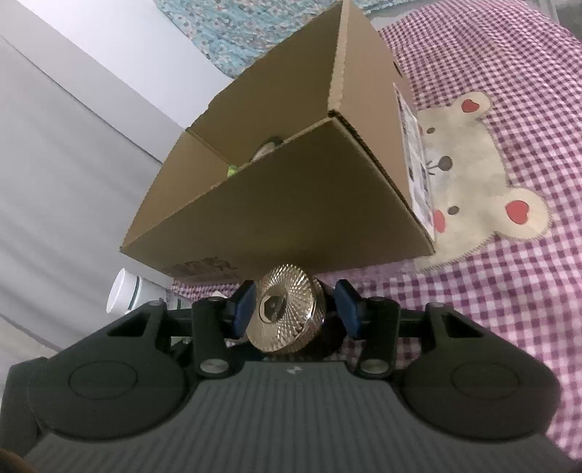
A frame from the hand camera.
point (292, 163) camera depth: 11 cm
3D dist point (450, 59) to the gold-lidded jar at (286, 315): 31 cm
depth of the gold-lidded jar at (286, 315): 13 cm
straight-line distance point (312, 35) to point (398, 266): 23 cm
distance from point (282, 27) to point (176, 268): 130 cm
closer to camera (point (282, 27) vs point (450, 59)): point (450, 59)
